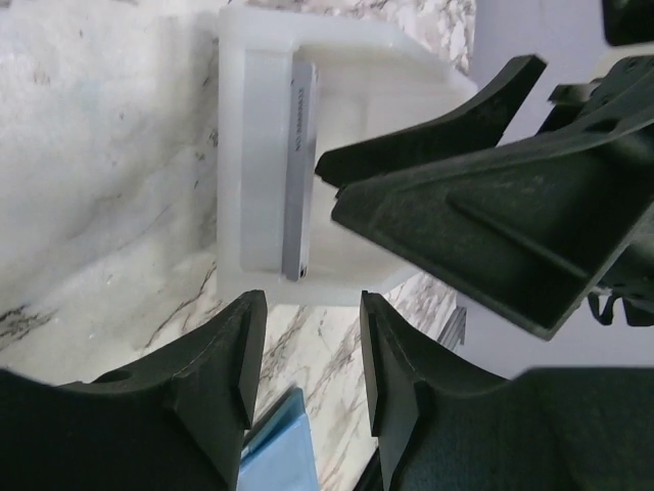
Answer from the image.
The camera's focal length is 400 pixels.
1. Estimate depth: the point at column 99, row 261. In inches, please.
6.2in.
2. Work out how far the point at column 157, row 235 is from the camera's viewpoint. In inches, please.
6.9in or so.
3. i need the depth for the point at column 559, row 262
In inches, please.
It's about 4.9in away.
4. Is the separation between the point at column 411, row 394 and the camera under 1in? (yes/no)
No
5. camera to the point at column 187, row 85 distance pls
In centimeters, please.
Approximately 17.5cm.
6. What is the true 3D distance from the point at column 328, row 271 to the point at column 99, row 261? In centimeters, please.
I get 9.8cm.
